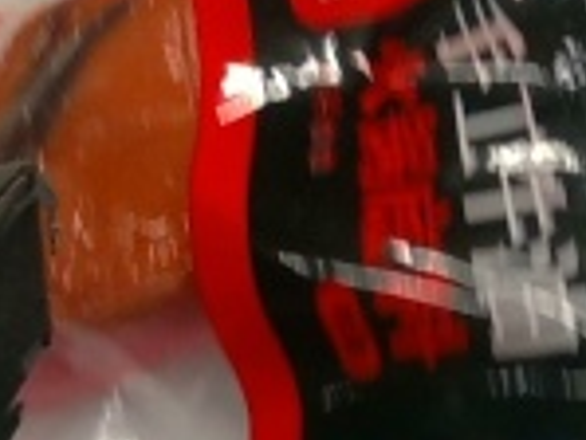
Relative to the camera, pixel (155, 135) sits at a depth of 123 mm.
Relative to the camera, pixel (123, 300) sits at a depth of 127 mm.
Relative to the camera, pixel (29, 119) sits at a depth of 133 mm.
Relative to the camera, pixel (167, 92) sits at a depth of 123 mm.
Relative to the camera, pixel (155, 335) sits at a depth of 133 mm.
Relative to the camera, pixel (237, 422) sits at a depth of 141 mm.
